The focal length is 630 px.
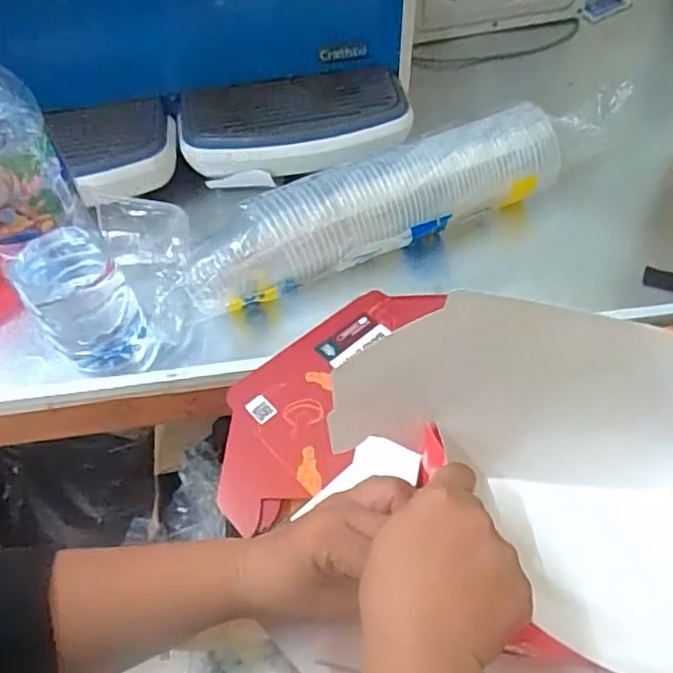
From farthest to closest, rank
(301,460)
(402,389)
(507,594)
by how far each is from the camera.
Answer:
1. (301,460)
2. (402,389)
3. (507,594)

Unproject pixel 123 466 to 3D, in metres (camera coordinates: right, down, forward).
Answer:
(-0.438, 0.270, 1.310)

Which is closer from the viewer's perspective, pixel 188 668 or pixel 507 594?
pixel 507 594

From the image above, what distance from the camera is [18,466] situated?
4.291ft

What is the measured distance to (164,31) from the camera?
89.7 cm

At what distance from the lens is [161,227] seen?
67.3 cm

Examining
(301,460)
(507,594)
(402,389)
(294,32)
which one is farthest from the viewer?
(294,32)

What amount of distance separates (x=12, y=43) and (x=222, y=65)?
0.390 meters

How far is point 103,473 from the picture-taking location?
4.321 feet

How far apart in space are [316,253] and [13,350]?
0.313m

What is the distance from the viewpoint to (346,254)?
0.617 m

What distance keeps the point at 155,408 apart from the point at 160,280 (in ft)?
0.425

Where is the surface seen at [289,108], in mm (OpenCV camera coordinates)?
(-54, -261, 727)

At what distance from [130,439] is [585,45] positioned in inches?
43.37

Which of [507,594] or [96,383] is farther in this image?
[96,383]

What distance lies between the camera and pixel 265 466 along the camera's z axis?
0.515 metres

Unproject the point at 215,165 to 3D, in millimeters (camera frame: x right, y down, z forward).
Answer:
(-132, -187, 699)

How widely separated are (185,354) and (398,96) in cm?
37.4

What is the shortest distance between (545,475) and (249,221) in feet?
1.177

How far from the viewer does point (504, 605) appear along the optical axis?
298mm

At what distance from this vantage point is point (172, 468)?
3.721 feet

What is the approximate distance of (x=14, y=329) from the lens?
643 mm

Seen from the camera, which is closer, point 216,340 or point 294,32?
point 216,340
